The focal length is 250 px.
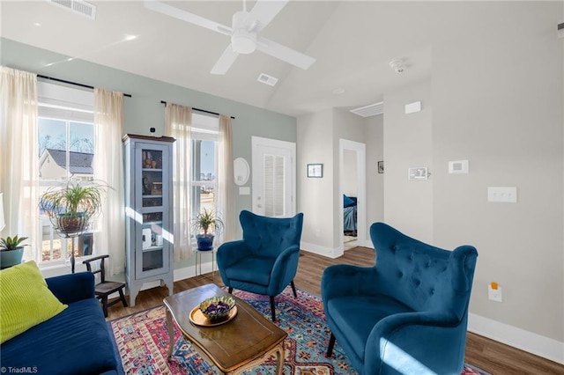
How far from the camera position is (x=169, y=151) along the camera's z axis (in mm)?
2955

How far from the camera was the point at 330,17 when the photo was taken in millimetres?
3076

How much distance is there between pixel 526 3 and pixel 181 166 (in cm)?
381

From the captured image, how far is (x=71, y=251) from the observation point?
2578 mm

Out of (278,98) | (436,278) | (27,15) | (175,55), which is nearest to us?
(436,278)

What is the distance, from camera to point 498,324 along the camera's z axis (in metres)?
2.11

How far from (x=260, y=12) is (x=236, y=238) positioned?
3164 mm

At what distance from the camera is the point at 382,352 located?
126 cm

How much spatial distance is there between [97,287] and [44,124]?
5.90 ft

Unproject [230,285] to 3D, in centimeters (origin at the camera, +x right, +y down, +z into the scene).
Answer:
(-55, 105, 262)

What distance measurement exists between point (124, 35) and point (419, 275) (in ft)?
12.0

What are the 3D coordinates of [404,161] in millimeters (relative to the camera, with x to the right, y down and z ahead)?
(1764, -373, 3525)

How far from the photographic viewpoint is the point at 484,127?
217 centimetres

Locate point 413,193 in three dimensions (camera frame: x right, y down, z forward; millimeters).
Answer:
(1843, 80, 3438)

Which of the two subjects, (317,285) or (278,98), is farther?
(278,98)

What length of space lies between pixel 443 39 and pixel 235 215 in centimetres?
343

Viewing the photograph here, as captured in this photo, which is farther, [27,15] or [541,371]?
[27,15]

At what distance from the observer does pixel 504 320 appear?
2084mm

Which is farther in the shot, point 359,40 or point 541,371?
point 359,40

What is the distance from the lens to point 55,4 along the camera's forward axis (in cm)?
223

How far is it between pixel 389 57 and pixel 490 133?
133 cm

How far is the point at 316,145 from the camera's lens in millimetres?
4734

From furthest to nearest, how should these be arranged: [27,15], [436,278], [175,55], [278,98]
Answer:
[278,98], [175,55], [27,15], [436,278]
